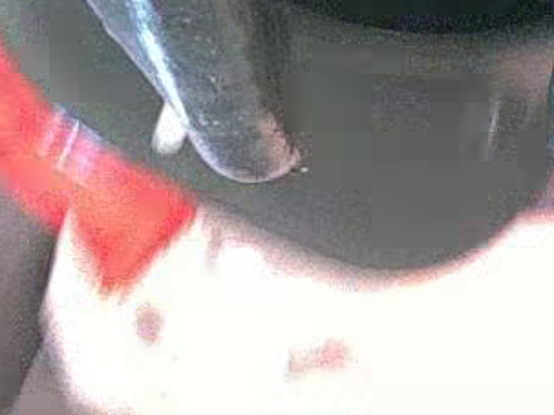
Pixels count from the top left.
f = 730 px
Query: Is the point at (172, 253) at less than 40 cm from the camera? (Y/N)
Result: N
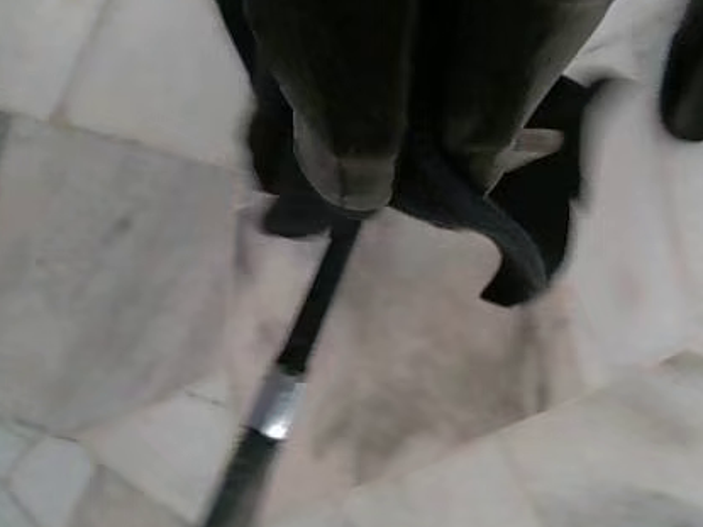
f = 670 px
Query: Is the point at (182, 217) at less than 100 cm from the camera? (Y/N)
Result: Y
